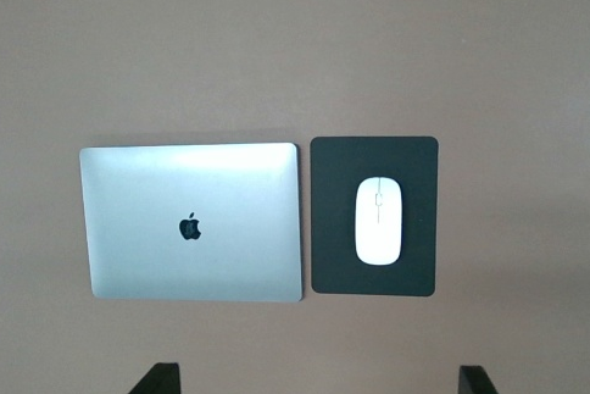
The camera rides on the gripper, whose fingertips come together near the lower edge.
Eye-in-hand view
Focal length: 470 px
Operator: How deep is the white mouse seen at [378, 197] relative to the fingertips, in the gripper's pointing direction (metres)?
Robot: 0.441
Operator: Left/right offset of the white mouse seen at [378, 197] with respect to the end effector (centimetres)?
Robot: right 4.7
